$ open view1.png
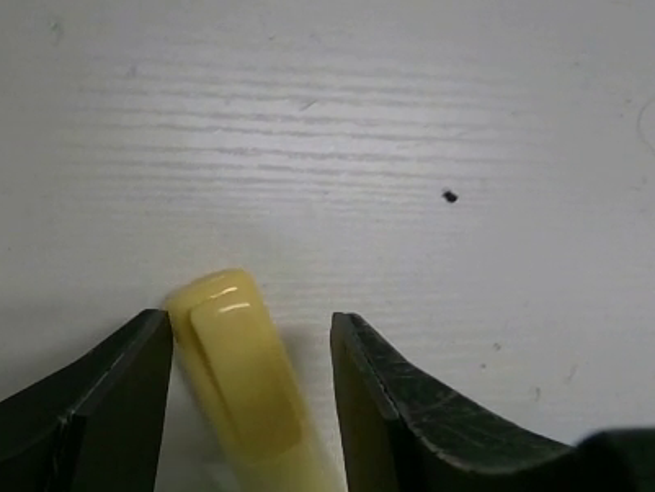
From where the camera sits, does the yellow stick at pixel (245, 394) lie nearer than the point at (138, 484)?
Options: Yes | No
No
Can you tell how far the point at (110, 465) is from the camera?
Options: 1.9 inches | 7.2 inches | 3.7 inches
3.7 inches
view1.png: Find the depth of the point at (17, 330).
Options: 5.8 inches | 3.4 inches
5.8 inches
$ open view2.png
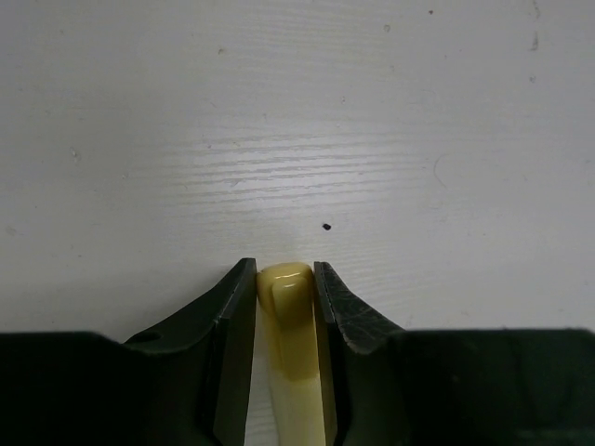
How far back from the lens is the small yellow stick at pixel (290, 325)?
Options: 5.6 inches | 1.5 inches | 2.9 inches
5.6 inches
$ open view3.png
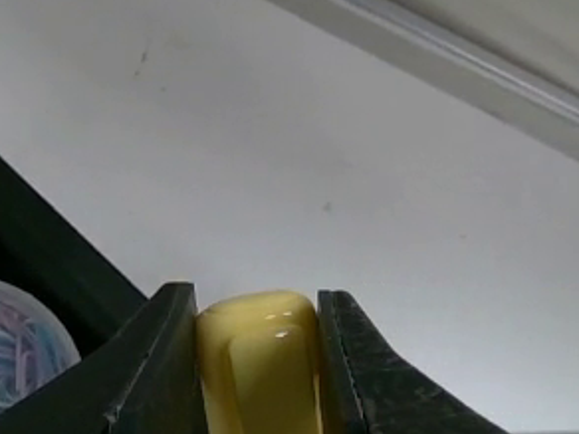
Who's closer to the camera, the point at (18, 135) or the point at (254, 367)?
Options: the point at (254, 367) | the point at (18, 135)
the point at (254, 367)
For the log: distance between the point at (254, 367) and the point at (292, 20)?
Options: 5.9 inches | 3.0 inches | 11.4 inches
11.4 inches
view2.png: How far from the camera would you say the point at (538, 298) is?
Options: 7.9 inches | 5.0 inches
7.9 inches
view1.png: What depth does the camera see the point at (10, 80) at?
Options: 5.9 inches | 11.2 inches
5.9 inches
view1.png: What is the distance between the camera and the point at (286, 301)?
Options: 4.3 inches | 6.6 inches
6.6 inches
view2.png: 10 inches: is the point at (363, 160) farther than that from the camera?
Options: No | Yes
No
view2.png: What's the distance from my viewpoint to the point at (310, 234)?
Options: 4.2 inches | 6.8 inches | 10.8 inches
6.8 inches
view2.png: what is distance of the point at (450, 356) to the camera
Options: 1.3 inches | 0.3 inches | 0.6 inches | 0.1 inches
1.3 inches
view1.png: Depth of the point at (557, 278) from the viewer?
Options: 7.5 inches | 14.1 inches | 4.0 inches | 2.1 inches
7.5 inches
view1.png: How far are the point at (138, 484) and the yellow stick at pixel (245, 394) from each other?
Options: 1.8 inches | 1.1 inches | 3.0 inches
1.8 inches
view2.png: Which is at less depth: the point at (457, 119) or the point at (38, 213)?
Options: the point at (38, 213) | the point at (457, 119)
the point at (38, 213)
